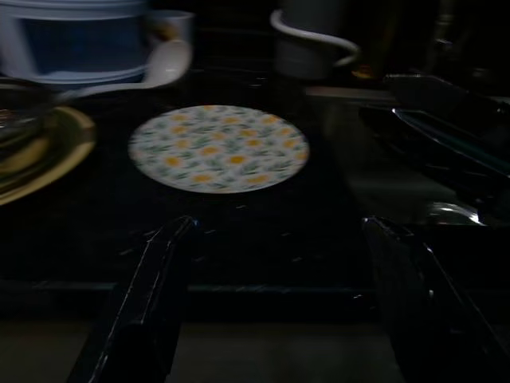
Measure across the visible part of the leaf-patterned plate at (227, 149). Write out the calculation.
Physical size ≈ 19.5 cm
Endpoints: (129, 149), (308, 149)
Size in pixels = 308 − 129 = 179 px
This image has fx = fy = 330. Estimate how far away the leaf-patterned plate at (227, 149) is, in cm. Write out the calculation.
Distance = focal length × physical size / size in pixels = 330 × 19.5 / 179 = 35.9 cm
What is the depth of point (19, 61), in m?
0.441
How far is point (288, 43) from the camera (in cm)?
56.6
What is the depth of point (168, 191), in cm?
29.6
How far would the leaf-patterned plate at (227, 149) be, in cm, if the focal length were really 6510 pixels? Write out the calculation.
Distance = focal length × physical size / size in pixels = 6510 × 19.5 / 179 = 709.2 cm
